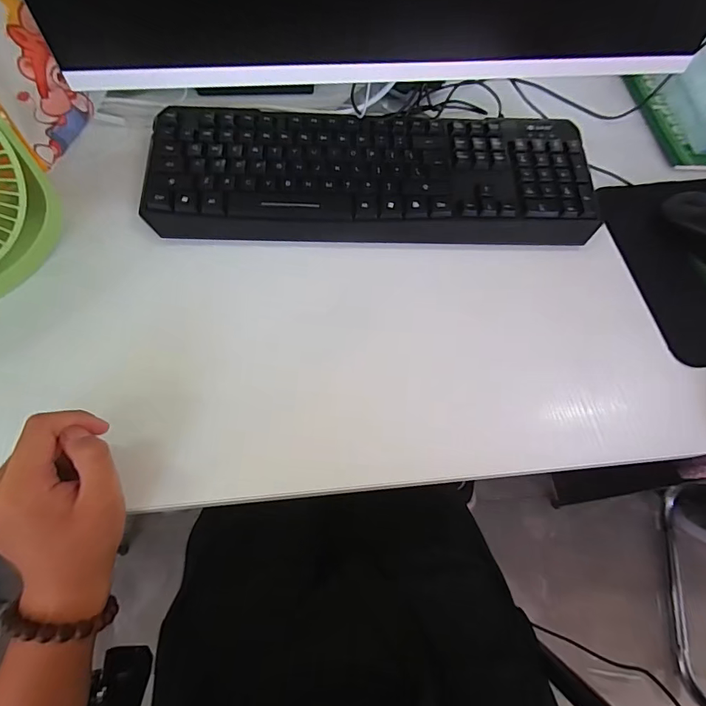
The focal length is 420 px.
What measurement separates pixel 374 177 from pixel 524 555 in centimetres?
102.8

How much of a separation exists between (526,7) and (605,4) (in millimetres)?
122

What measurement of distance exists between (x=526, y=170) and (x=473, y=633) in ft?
1.471

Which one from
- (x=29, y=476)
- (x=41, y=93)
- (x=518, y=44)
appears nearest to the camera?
(x=29, y=476)

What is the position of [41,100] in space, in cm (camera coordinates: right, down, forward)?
(-27.8, -22.5, 37.8)

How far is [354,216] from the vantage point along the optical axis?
395 mm

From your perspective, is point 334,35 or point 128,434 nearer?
point 128,434

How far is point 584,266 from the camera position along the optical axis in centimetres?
41.6

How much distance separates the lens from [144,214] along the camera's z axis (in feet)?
1.275

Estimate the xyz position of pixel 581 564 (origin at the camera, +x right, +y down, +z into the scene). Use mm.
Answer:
(543, 503, 1004)

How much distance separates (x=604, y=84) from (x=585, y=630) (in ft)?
3.569

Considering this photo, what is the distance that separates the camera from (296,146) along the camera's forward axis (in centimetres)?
41.4

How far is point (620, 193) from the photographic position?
45.0cm

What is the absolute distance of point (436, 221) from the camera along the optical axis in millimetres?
403

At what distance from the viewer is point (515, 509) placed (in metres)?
1.079

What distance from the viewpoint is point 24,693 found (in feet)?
0.859

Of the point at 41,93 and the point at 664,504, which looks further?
the point at 664,504

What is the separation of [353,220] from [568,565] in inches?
40.51

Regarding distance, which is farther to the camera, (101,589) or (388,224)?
(388,224)

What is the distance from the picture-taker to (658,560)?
976 millimetres

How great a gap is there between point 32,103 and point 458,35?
728 mm

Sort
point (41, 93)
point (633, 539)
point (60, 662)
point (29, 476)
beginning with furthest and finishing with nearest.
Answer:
point (633, 539) → point (41, 93) → point (60, 662) → point (29, 476)

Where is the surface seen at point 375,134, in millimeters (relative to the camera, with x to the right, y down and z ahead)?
(22, -218, 422)
